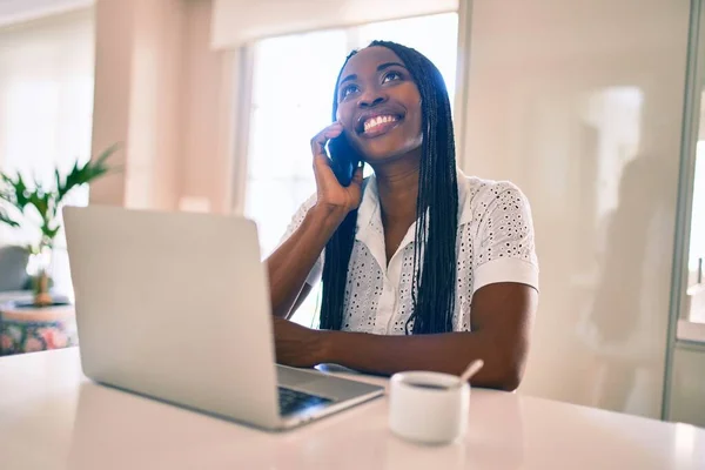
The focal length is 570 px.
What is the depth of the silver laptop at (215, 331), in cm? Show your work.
Edges: (81, 367), (384, 389)
Real size ≈ 35.4 cm
Apparent size = √((384 - 81)² + (389 - 367)²) = 304 px
Depth = focal length · real size / apparent size = 570 · 35.4 / 304 = 66.4 cm
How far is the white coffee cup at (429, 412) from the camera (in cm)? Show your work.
Edges: (388, 407), (469, 407)
Real size ≈ 8.6 cm
Apparent size = 469 - 388 = 81 px
Depth = focal length · real size / apparent size = 570 · 8.6 / 81 = 60.5 cm
